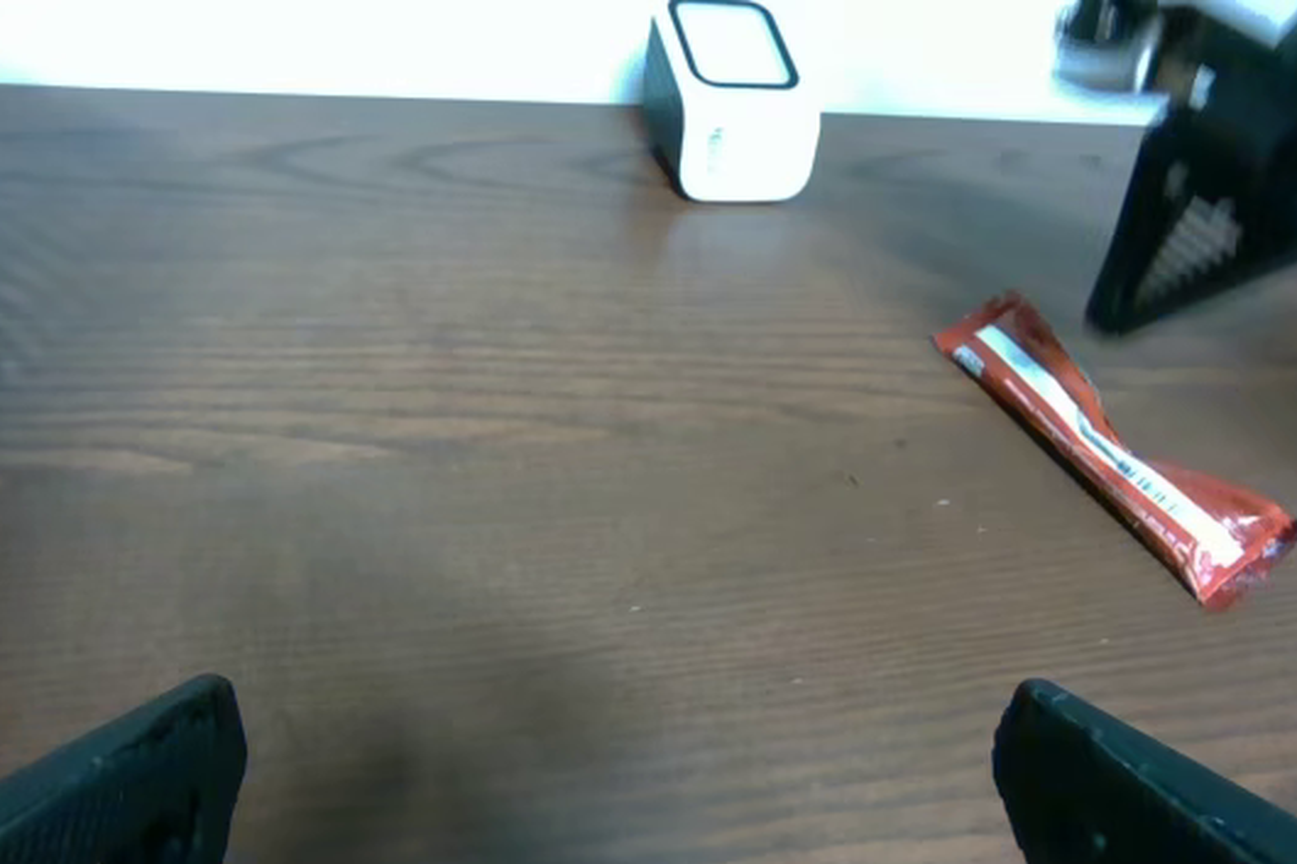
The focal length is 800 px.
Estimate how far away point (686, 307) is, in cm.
40.9
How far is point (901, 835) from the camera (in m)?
0.23
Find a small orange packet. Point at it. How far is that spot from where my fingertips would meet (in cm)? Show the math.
Where the fingertips would meet: at (606, 725), depth: about 9.5 cm
Small orange packet: at (1210, 527), depth: about 31.9 cm
Forward = object depth - fingertip depth = 31.9 - 9.5 = 22.4 cm
Right of the fingertips: about 24.2 cm
Down from the fingertips: about 0.0 cm
Straight-line distance = sqrt(forward^2 + right^2 + down^2) = sqrt(22.4^2 + 24.2^2 + 0.0^2) = 33.0 cm
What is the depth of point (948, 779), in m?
0.24
